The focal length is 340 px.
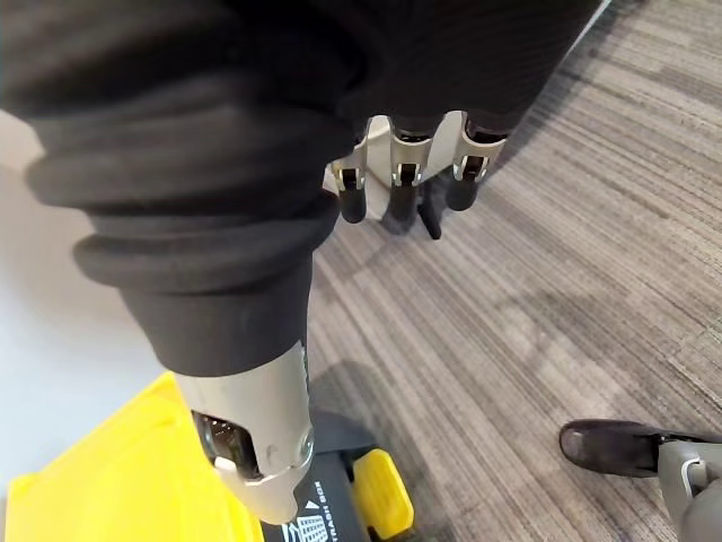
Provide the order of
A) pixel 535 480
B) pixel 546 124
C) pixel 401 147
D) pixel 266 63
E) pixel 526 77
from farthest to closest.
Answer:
pixel 546 124 > pixel 535 480 > pixel 401 147 > pixel 526 77 > pixel 266 63

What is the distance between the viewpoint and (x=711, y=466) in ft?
1.125

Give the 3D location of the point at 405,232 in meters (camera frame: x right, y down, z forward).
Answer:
(0.120, -0.117, 0.759)

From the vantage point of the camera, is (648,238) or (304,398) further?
(648,238)

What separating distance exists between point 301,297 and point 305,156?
0.024 meters

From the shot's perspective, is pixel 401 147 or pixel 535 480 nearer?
pixel 401 147

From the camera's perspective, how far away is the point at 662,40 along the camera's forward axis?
0.610 m

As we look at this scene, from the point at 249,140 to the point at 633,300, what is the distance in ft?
2.165

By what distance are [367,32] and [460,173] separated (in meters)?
0.123

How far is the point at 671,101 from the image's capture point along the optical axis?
577 mm

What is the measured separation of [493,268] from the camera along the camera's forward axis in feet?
2.104

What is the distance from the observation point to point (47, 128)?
0.137 feet

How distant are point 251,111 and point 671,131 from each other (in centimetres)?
79.6

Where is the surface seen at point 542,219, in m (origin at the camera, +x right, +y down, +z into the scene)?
(0.350, -0.120, 0.626)

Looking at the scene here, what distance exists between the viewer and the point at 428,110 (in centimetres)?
6.8

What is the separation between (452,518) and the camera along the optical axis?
54.3 cm

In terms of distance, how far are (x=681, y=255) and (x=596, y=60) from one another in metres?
0.424

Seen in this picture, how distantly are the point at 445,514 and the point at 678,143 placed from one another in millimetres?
720

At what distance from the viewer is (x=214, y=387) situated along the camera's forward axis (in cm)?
5.6

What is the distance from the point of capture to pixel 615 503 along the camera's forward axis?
0.462m

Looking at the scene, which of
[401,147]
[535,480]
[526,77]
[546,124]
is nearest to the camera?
[526,77]

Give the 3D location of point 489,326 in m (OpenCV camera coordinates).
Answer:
(0.247, 0.076, 0.612)
